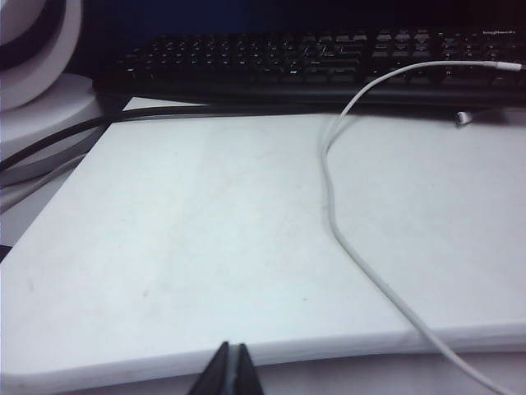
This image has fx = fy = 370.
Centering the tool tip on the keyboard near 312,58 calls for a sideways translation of 49 millimeters to the right.
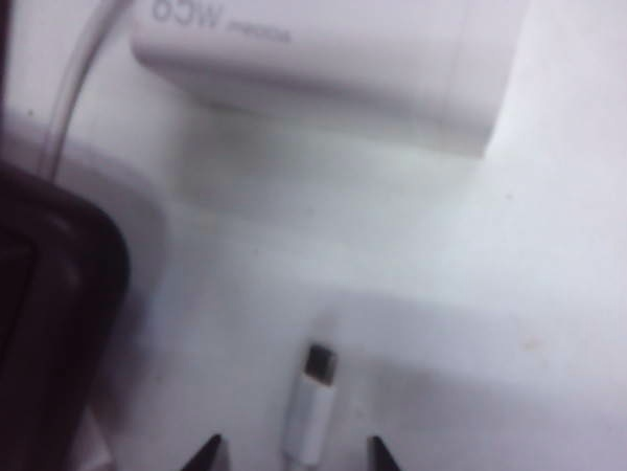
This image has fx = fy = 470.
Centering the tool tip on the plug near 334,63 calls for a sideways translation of 8 millimeters to the right.
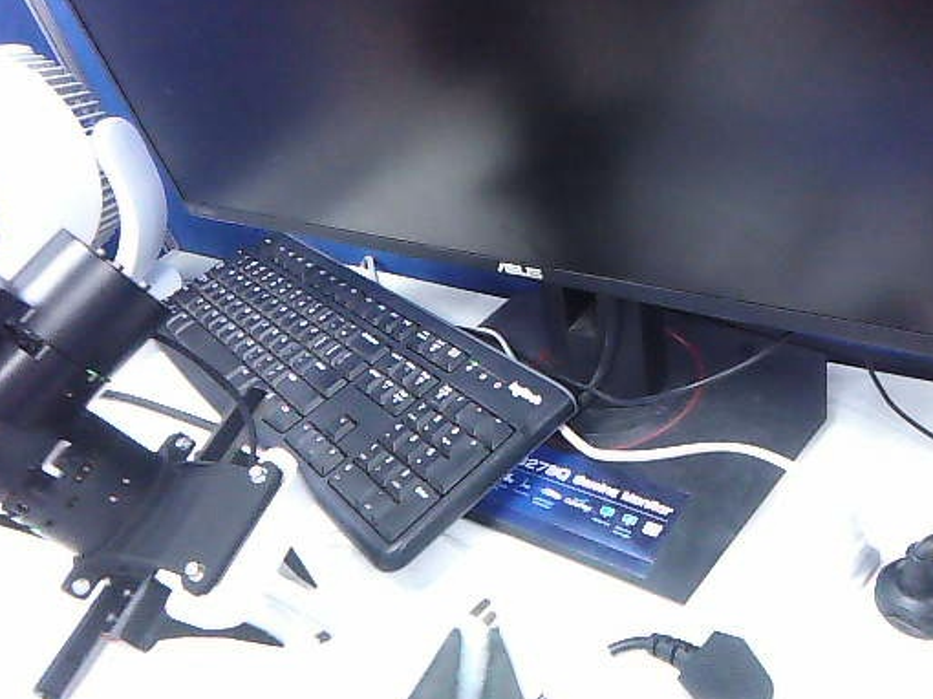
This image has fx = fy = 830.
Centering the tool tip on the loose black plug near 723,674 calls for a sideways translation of 77 millimeters to the right.
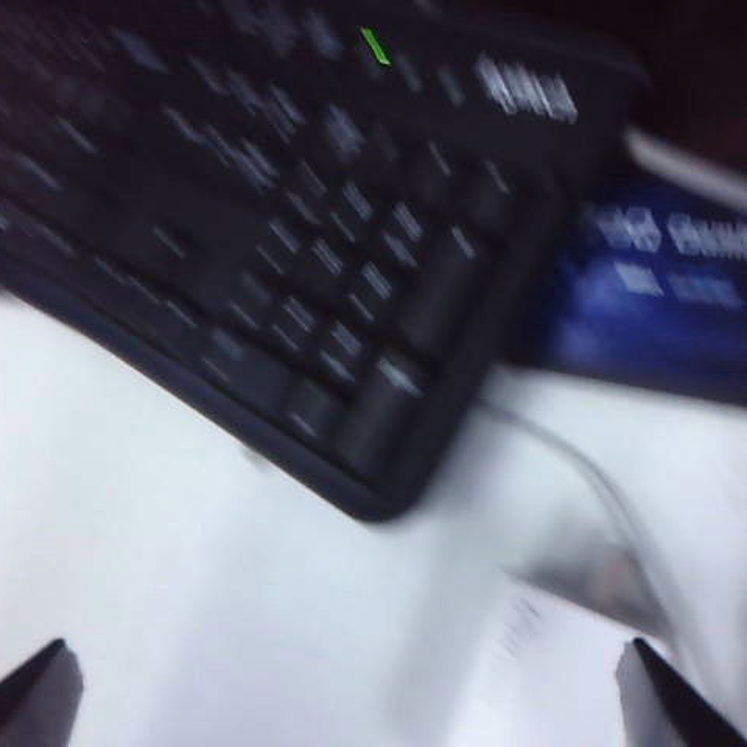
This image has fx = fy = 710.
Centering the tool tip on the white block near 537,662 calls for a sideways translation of 38 millimeters to the right.
